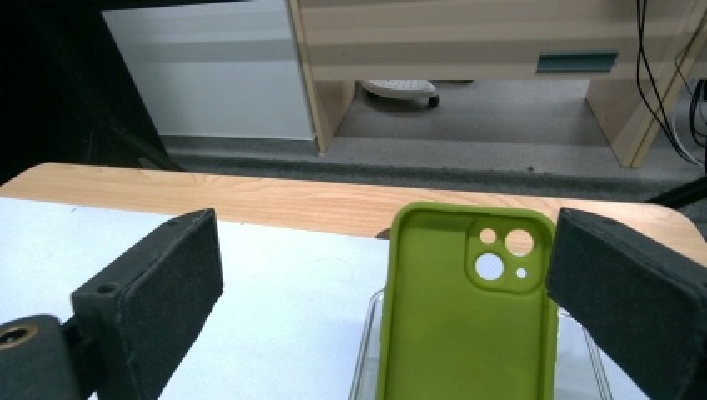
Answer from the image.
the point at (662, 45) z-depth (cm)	102
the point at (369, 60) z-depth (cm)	129
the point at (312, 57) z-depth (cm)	133
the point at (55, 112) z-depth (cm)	126
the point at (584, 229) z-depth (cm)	8
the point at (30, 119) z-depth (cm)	119
